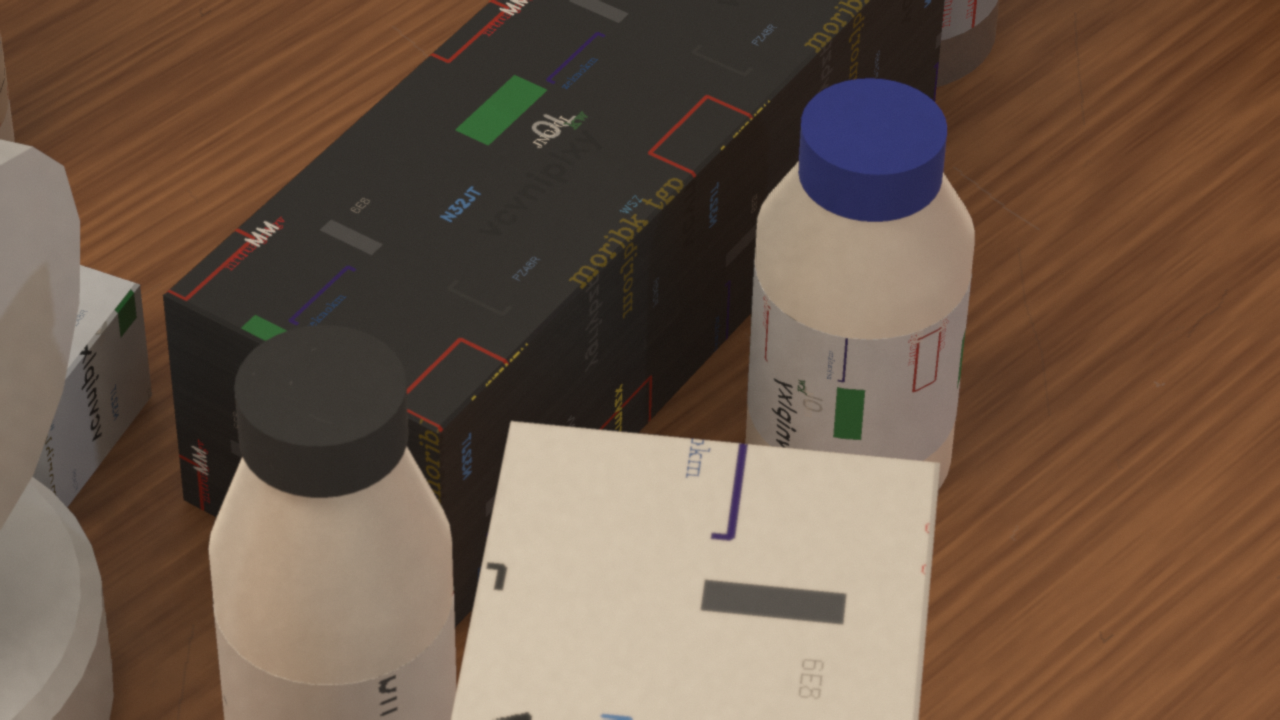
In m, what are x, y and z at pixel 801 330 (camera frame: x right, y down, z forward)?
(0.034, -0.006, 0.778)

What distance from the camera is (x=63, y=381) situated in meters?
0.718

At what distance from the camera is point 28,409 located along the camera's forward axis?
0.703 m

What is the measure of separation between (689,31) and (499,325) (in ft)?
0.339

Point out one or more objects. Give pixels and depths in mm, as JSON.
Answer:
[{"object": "bottle", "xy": [330, 542], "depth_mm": 656}]

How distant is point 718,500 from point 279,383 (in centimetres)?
12.5

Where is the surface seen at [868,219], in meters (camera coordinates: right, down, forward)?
(0.047, -0.029, 0.761)

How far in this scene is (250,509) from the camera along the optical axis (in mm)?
660

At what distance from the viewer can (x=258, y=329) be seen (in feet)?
2.504

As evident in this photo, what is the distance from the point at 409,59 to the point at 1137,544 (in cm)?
23.1

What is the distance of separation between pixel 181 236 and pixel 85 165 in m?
0.035

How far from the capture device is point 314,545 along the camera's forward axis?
656mm

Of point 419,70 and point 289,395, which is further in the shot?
point 419,70

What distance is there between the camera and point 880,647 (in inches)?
20.95

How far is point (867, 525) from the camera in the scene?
549 millimetres

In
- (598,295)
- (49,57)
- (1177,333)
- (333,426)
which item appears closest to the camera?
(333,426)

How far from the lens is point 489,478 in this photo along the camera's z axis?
773 millimetres

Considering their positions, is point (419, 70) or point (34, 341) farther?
point (419, 70)
